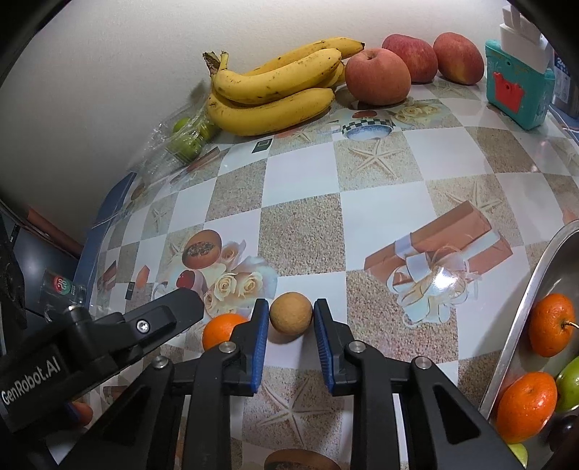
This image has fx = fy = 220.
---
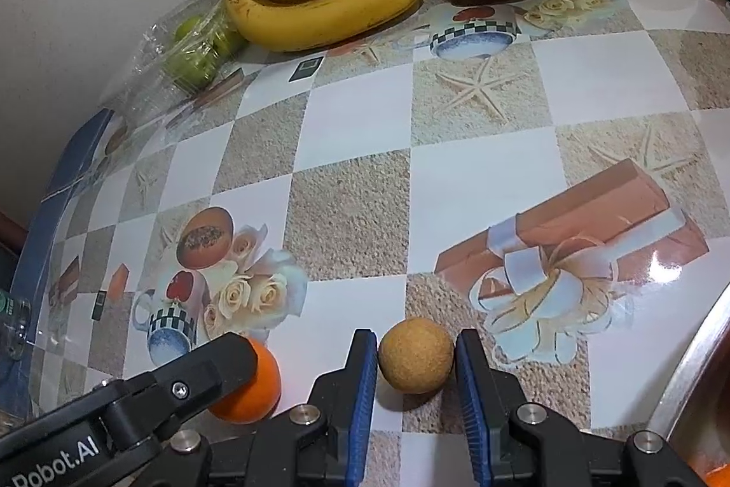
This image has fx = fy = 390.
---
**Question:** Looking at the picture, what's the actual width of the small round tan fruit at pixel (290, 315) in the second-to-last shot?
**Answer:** 2.5 centimetres

